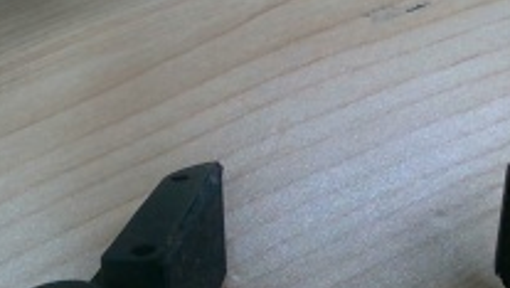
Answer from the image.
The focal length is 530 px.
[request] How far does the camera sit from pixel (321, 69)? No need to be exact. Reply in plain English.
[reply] The scene depth at pixel (321, 69) is 136 millimeters.
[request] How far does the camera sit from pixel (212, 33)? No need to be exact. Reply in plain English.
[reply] The scene depth at pixel (212, 33) is 144 millimeters.
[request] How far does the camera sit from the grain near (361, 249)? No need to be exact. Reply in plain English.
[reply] The scene depth at the grain near (361, 249) is 109 millimeters.
